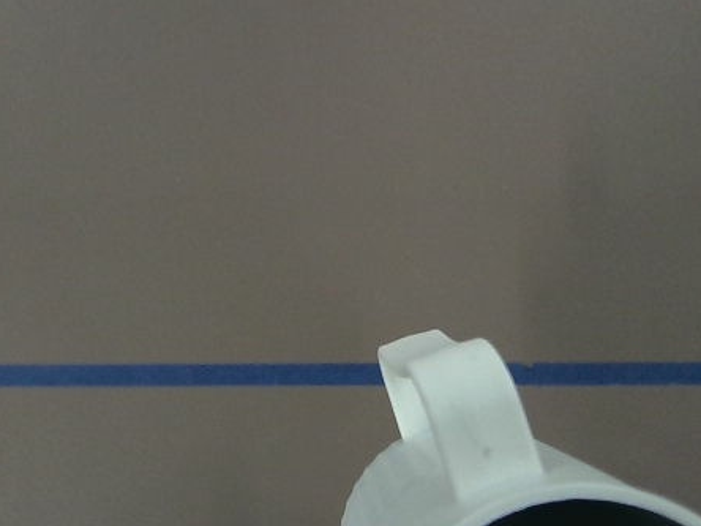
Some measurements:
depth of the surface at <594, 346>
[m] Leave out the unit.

0.319

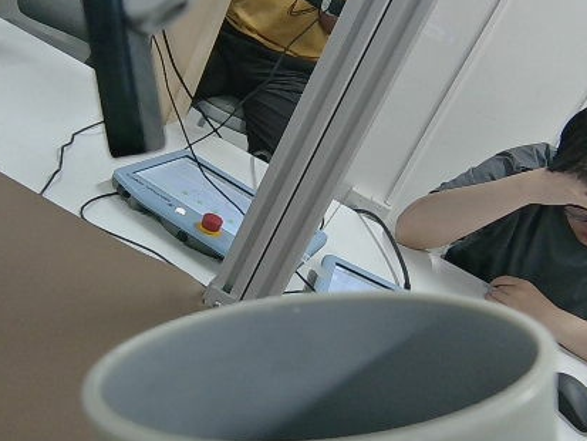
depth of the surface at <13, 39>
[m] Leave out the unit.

1.328

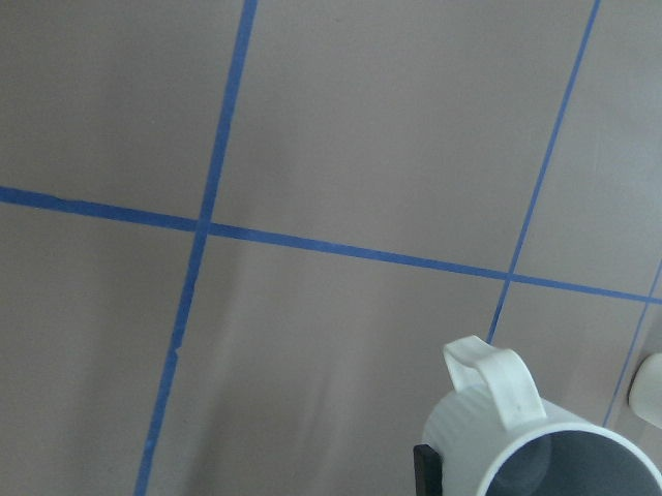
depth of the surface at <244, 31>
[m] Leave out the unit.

0.352

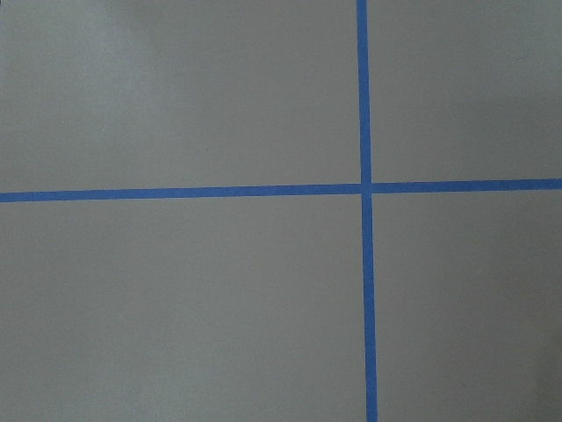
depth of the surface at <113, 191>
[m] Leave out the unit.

0.422

